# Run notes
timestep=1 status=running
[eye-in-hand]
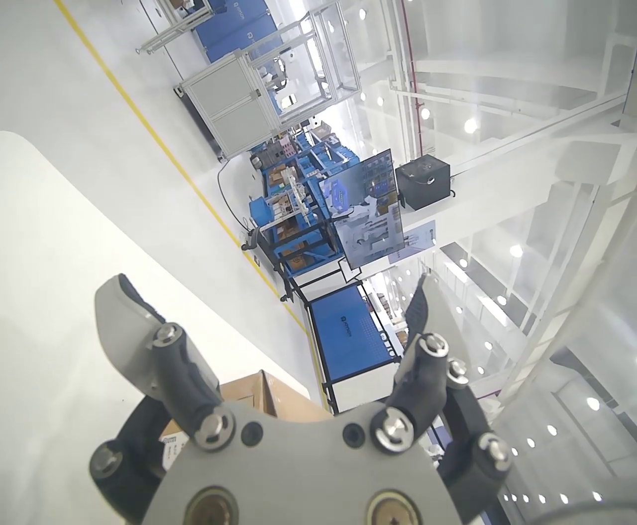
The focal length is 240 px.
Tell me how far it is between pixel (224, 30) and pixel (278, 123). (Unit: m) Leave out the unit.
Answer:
4.32
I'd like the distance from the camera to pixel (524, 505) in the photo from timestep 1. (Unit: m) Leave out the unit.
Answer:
4.54
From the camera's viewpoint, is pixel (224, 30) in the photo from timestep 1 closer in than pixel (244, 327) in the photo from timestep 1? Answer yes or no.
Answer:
No.
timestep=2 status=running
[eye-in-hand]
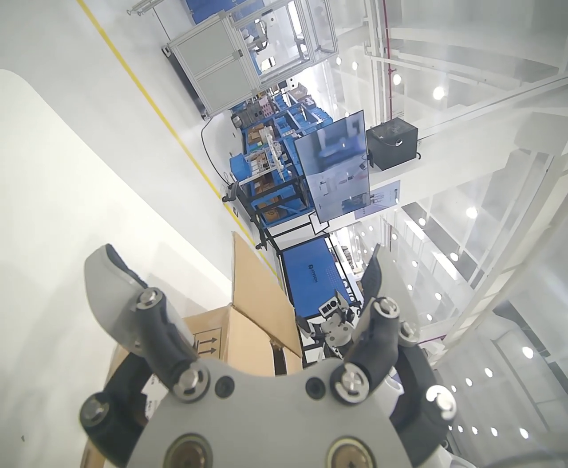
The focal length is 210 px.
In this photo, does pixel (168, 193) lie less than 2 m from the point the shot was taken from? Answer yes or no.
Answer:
Yes.
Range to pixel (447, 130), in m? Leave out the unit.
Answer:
3.43
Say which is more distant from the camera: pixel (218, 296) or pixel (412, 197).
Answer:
pixel (412, 197)
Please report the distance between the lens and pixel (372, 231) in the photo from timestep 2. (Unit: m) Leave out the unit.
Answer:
6.35
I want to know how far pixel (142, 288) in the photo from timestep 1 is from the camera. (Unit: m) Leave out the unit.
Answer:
0.35
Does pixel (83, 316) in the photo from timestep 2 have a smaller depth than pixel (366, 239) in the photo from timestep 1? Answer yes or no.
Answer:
Yes.
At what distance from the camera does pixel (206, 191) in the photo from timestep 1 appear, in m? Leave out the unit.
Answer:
2.31
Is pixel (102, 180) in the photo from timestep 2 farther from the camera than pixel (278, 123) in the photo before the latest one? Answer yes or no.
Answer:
No.
